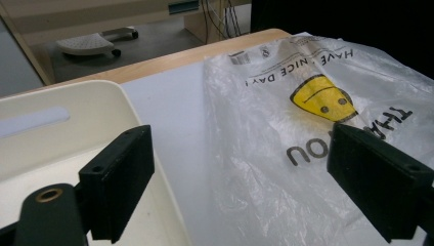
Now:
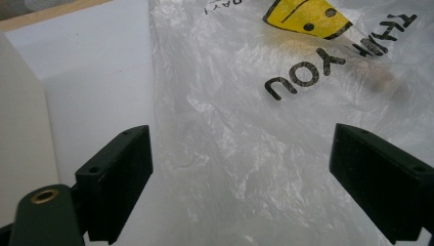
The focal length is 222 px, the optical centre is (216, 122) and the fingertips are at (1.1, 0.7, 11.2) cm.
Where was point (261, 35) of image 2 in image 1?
[288, 111]
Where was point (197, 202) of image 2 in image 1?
[240, 232]
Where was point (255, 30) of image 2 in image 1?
[283, 106]
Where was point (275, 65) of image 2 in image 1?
[296, 137]
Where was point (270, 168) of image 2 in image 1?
[286, 218]
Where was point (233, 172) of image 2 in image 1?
[260, 216]
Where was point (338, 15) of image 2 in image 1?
[347, 104]
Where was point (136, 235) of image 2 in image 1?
out of view
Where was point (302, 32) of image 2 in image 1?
[318, 114]
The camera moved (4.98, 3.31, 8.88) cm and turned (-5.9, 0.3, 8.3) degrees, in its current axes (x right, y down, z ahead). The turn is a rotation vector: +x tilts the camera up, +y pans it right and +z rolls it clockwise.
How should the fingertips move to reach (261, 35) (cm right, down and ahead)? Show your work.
In image 1: (288, 111)
Lens distortion: small
Without the rotation = (288, 111) rotated by (5.9, -0.3, -8.3) degrees = (284, 78)
Disparity in y = 78 - 35 = 43 px
Pixels from centre = 78 - 122 = -44 px
Depth = (focal length * move down - pixels from centre * move ahead) / disparity = (222 * 3.31 - (-44) * 8.88) / 43 = (734.82 - (-390.72)) / 43 = 1125.54 / 43 = 26.2 cm
Right of the camera = (x - centre x) * depth / focal length = (261 - 216) * 26.2 / 222 = 5.3 cm
Down from the camera = (y - centre y) * depth / focal length = (35 - 122) * 26.2 / 222 = -10.3 cm
Offset = (right, down, depth) - fingertips = (5.3, -10.3, 26.2) - (1.1, 0.7, 11.2) = (4.2, -11.0, 15.0) cm
If I closed now, would that point be between the fingertips? no
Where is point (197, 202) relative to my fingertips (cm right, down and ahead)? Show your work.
In image 1: (240, 232)
Lens distortion: small
Without the rotation = (240, 232) rotated by (5.9, -0.3, -8.3) degrees = (251, 201)
Disparity in x = 251 - 197 = 54 px
Pixels from centre = 251 - 216 = 35 px
Depth = (focal length * move right - pixels from centre * move ahead) / disparity = (222 * 4.98 - 35 * 8.88) / 54 = (1105.56 - 310.8) / 54 = 794.76 / 54 = 14.7 cm
Right of the camera = (x - centre x) * depth / focal length = (197 - 216) * 14.7 / 222 = -1.3 cm
Down from the camera = (y - centre y) * depth / focal length = (202 - 122) * 14.7 / 222 = 5.3 cm
Offset = (right, down, depth) - fingertips = (-1.3, 5.3, 14.7) - (1.1, 0.7, 11.2) = (-2.4, 4.6, 3.5) cm
If I closed now, would that point be between the fingertips? no
